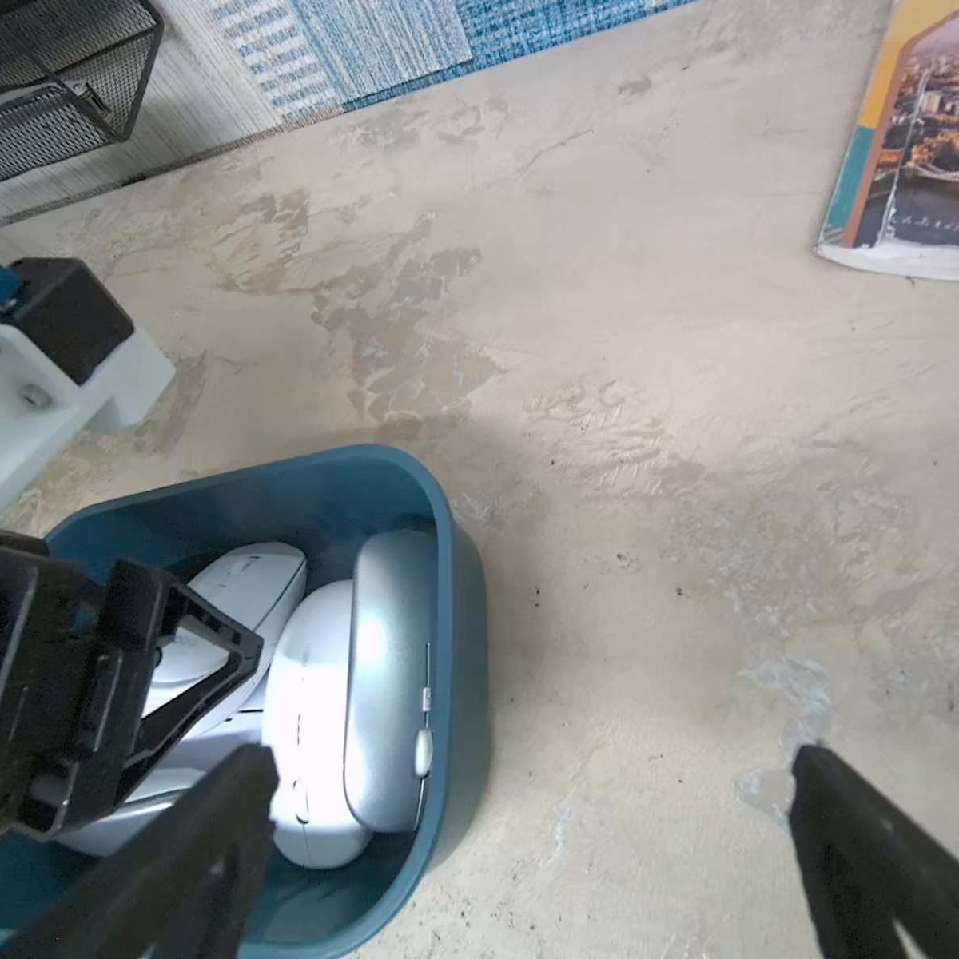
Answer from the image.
Prompt: gripper has to go right for the teal storage box at pixel <320, 501>? Return a boolean.
Response: false

Prompt: How far past the fingertips, in the pointing direction, is the teal storage box at pixel <320, 501> in metres? Tell me briefly.
Response: Something like 0.164 m.

